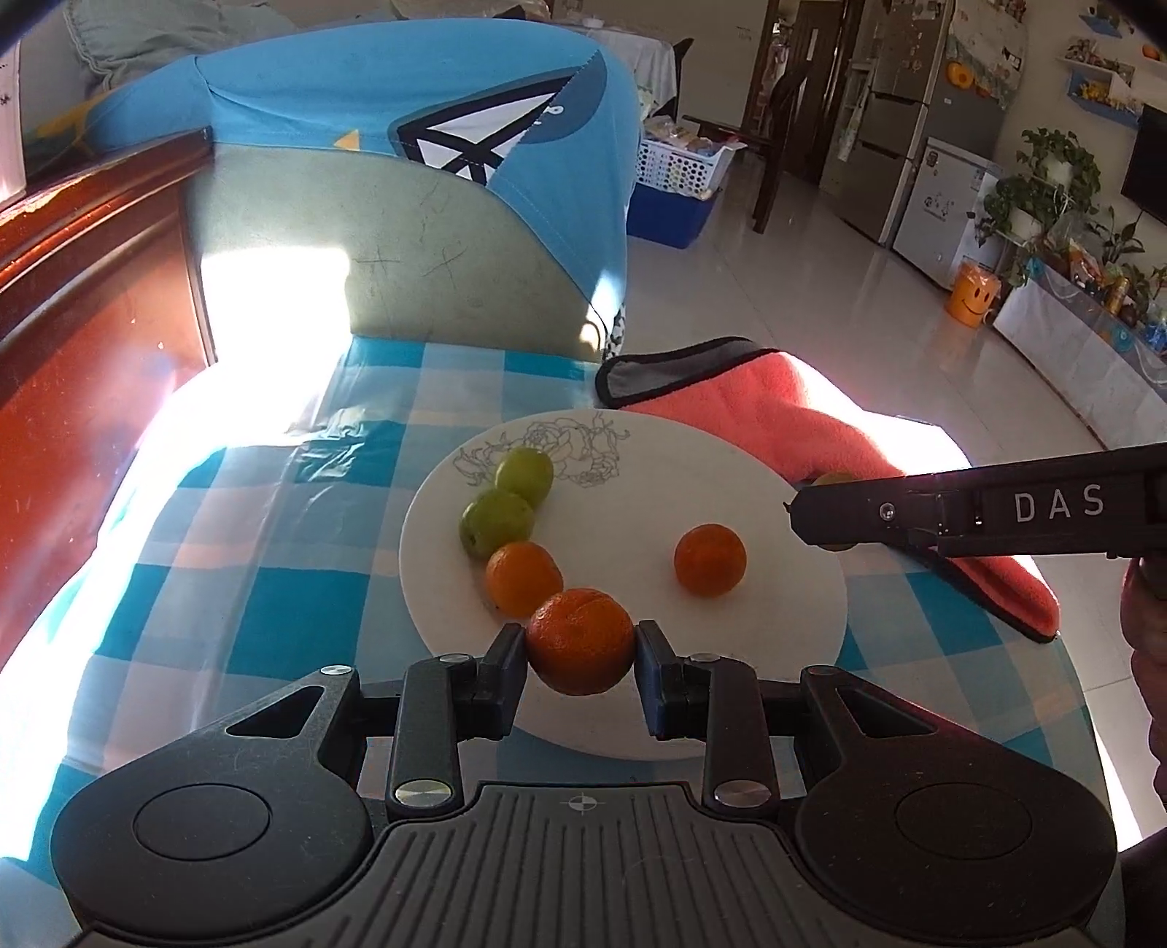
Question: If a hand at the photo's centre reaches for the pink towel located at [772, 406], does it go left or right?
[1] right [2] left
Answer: 1

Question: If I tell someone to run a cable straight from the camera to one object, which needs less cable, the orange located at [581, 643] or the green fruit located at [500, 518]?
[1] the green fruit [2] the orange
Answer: 2

